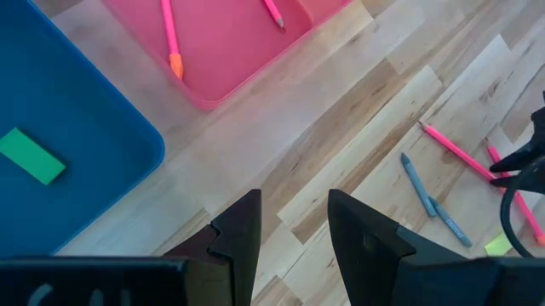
(1) How much more remote from the camera is the surface at (433, 76) than the green eraser @ (31, 156)?
Solution: The surface at (433, 76) is farther from the camera than the green eraser @ (31, 156) by 137mm.
(2) Determine whether the surface at (112, 137) is positioned farther from the camera than the surface at (452, 151). Reply YES or NO.
Solution: NO.
(3) Is it the case that the surface at (287, 118) is closer to the camera than the surface at (457, 111)? Reply YES or NO.
Solution: YES.
(4) What's the depth to the surface at (323, 266)?
Solution: The surface at (323, 266) appears at a camera distance of 290mm.
